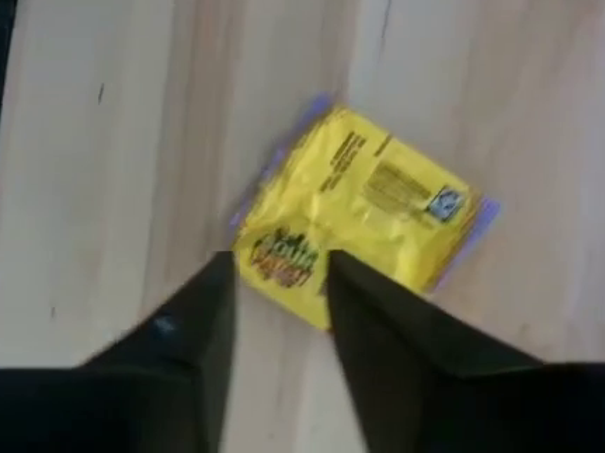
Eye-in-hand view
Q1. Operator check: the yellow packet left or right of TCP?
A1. right

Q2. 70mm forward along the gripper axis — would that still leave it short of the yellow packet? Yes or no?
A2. no

